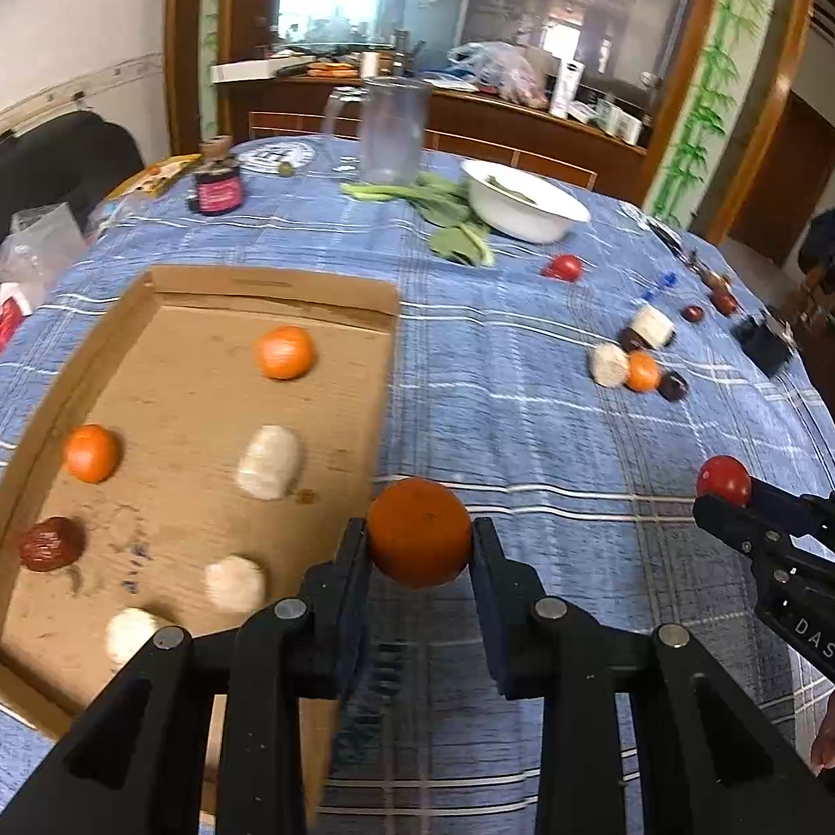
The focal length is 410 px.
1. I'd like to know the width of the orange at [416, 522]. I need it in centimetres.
2.8
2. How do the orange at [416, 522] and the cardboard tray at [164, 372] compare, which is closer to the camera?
orange
